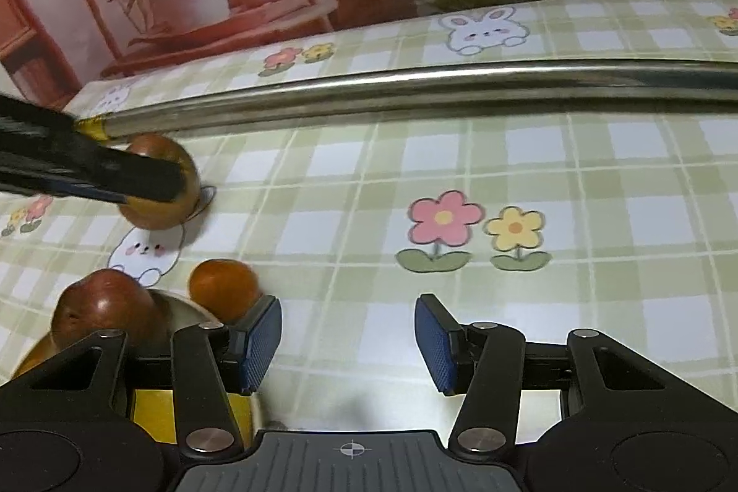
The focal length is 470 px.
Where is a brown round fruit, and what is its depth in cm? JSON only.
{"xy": [225, 287], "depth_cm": 22.6}
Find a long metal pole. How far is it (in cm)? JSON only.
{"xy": [527, 86], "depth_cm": 27.4}
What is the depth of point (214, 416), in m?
0.06
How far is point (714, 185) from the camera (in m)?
0.20
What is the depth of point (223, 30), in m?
0.69
